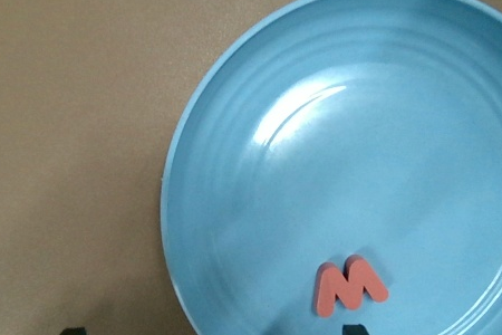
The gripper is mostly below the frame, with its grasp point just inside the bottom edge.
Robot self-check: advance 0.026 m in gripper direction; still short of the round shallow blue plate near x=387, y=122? yes
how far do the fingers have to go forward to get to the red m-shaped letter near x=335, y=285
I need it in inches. Still 1.6 in.
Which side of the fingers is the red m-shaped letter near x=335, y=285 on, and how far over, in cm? 5.4 cm to the right, roughly.
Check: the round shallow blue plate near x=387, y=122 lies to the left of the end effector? no
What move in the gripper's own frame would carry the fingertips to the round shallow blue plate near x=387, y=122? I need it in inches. It's 3.2 in to the right, 3.1 in up and 2.1 in forward.
